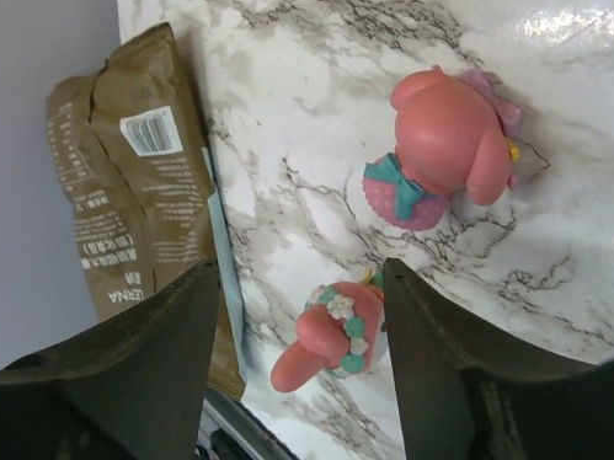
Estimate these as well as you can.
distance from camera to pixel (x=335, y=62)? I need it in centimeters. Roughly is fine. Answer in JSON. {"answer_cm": 25}
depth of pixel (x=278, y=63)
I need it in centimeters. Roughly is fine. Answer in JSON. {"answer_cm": 28}
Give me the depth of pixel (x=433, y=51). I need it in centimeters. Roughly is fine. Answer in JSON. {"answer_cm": 20}
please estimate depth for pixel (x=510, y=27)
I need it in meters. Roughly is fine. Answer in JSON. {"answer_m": 0.17}
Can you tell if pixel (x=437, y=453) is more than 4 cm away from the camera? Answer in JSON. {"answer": true}
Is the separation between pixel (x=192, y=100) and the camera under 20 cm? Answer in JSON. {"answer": false}
